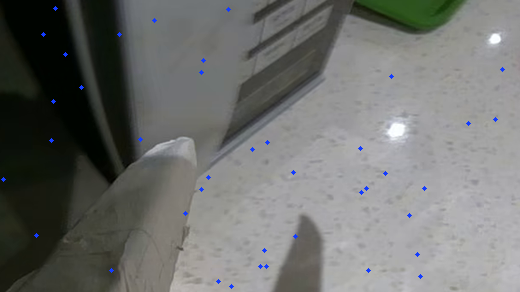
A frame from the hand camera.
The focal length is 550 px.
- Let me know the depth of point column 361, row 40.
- Around 37.1 centimeters.
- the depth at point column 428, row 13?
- Estimated at 38.8 centimeters.
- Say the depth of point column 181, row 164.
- 11.8 centimeters or so.
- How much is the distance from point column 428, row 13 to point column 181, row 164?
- Roughly 31.8 centimeters.
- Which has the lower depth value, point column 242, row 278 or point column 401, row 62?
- It's point column 242, row 278.
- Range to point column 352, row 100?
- Looks like 34.5 centimeters.
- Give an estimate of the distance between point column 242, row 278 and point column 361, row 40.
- 18.3 centimeters or so.
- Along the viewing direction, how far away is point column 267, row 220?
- Depth: 29.6 centimeters.
